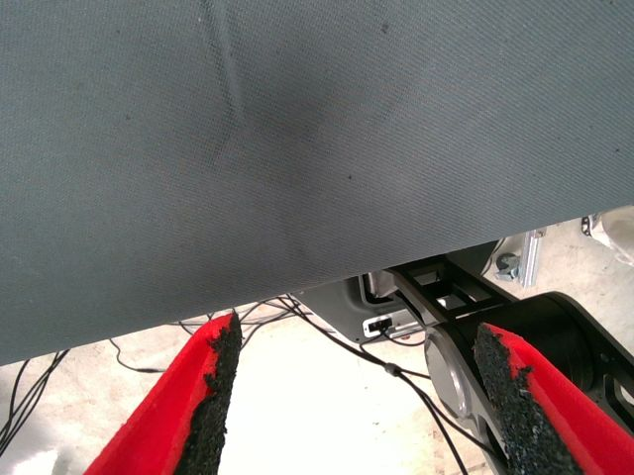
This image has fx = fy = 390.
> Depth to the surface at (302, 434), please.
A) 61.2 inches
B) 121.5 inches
A
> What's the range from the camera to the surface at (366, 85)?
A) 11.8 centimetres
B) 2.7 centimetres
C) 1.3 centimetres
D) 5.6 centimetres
A
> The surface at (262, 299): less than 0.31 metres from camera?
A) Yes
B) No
A
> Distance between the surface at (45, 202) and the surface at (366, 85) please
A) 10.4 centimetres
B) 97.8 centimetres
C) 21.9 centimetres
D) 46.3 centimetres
A
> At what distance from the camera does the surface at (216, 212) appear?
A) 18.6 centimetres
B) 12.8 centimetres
B
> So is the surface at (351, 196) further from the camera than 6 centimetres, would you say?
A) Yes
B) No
A
